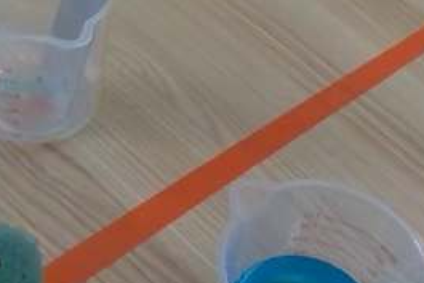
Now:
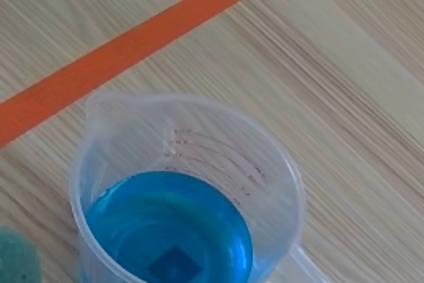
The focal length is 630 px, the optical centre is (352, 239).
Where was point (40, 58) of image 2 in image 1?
[180, 160]
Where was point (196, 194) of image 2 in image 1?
[323, 276]
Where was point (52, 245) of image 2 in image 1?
out of view
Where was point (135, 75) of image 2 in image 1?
[261, 171]
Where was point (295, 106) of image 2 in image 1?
[410, 193]
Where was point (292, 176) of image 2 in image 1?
[420, 252]
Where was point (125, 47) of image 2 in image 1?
[253, 147]
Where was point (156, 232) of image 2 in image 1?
out of view
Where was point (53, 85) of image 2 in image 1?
[191, 183]
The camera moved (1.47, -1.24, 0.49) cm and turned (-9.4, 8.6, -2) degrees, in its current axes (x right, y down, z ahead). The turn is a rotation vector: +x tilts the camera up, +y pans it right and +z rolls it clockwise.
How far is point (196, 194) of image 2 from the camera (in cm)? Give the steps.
Match in image 1: (323, 276)
Lens distortion: small
Corrected for the turn = (323, 276) rotated by (9.4, -8.6, 2) degrees = (227, 169)
Disparity in x = 227 - 196 = 31 px
Pixels from centre = 227 - 352 = -125 px
Depth = (focal length * move right - pixels from centre * move ahead) / disparity = (630 * 1.47 - (-125) * 0.49) / 31 = (926.1 - (-61.25)) / 31 = 987.35 / 31 = 31.9 cm
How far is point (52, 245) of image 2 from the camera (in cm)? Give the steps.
Match in image 1: out of view, so can't triangulate
Depth by eye ≈ 30.2 cm
